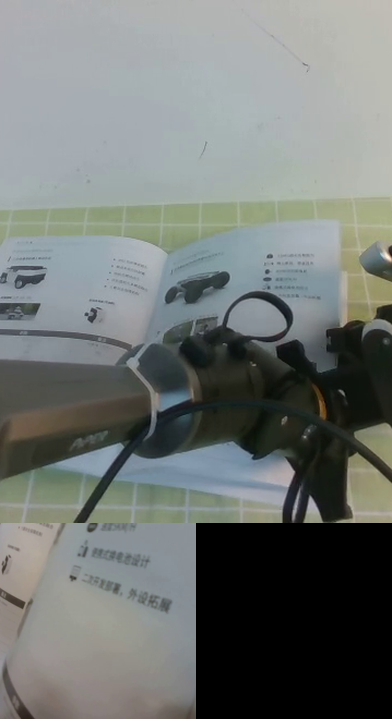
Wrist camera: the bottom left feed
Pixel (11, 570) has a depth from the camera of 0.257 m.
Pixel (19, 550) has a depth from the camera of 0.251 m.
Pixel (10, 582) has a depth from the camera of 0.254 m.
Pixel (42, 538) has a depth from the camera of 0.225 m.
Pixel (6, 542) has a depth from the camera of 0.273 m.
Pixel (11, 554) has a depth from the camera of 0.261 m.
